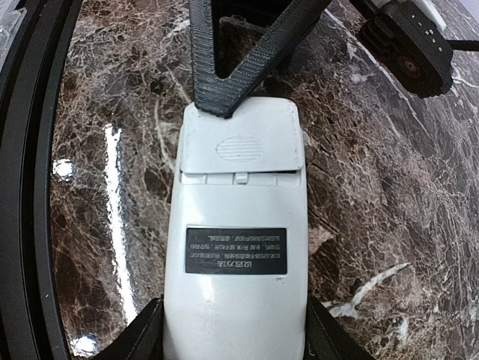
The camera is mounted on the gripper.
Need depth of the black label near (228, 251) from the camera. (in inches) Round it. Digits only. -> 3
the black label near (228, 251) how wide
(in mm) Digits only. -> 16
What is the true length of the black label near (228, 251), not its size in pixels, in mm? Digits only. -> 36
